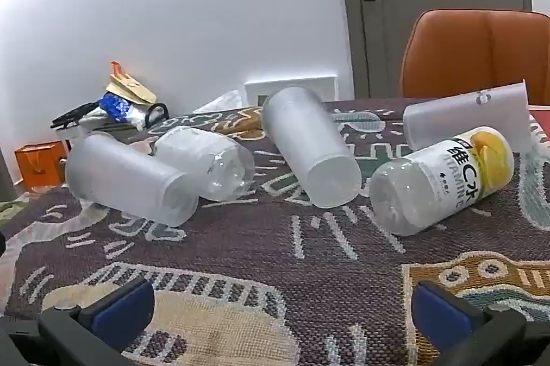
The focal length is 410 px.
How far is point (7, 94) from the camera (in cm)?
229.0
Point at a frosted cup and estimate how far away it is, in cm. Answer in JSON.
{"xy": [296, 121], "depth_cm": 41.4}
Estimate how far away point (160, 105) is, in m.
1.999
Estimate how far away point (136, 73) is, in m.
2.028
